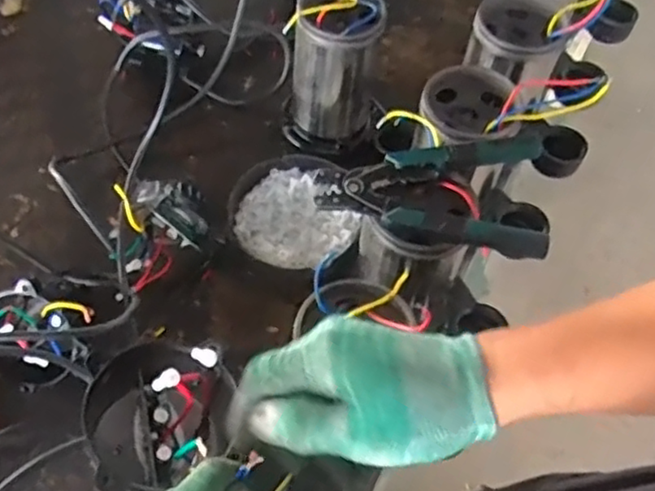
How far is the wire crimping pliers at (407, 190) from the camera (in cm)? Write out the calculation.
Edges: (318, 172), (540, 155)
Real size across the line of sight ≈ 17.6 cm
Apparent size = √((540 − 318)² + (172 − 155)²) = 223 px
Focal length ≈ 650 px
Depth = focal length × real size / apparent size = 650 × 17.6 / 223 = 51.3 cm
